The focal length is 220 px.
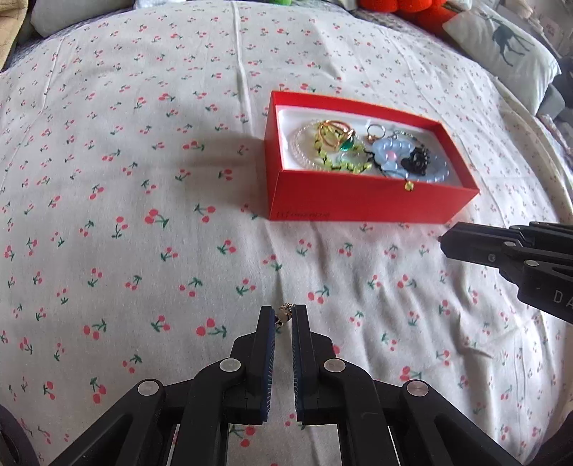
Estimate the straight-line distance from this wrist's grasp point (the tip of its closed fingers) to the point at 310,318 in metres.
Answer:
0.047

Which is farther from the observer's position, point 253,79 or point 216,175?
point 253,79

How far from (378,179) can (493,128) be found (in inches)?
17.10

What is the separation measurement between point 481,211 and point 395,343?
20.0cm

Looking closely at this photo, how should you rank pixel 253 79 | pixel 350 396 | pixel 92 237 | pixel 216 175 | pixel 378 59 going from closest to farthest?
1. pixel 350 396
2. pixel 92 237
3. pixel 216 175
4. pixel 253 79
5. pixel 378 59

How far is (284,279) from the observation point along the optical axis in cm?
17.9

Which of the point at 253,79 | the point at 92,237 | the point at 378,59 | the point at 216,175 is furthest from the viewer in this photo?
the point at 378,59

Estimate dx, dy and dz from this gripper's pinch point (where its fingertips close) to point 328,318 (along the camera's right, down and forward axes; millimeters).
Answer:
(28, 18, 44)

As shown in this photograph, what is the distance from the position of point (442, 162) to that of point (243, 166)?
7.28 inches

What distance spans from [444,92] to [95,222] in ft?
1.842

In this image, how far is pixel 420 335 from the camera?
0.583ft

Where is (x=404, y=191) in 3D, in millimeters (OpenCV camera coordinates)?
(88, -37, 181)

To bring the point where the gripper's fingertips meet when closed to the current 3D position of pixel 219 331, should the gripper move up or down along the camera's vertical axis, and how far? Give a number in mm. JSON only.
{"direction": "down", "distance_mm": 21}

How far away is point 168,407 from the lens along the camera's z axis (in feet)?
0.191

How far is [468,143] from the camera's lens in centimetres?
30.9

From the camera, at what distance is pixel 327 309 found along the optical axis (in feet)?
0.585

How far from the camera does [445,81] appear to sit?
0.380 m

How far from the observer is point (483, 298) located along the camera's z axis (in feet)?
0.654

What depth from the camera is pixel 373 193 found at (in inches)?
7.12

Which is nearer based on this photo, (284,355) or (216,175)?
(284,355)

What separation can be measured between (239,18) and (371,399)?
18.41 inches

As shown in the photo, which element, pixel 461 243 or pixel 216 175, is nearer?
pixel 461 243

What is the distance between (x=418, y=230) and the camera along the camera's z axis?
0.224m

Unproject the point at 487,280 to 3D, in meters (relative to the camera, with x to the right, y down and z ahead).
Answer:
(0.205, 0.040, 0.211)

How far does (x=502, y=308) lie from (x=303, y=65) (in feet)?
1.243

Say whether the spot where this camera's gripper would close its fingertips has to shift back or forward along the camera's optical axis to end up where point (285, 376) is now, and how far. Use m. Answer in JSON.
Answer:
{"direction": "forward", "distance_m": 0.019}

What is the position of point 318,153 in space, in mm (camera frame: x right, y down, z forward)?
(24, -67, 193)
